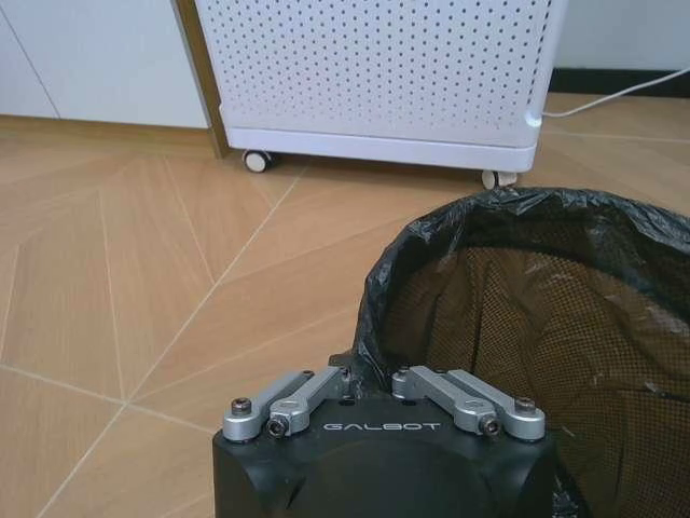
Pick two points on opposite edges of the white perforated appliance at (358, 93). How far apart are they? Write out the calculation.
Actual size ≈ 54.1 cm
Edges: (220, 93), (546, 93)
Apparent size = 546 - 220 = 326 px
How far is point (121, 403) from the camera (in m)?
0.482
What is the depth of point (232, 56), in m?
0.711
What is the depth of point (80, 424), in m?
0.466
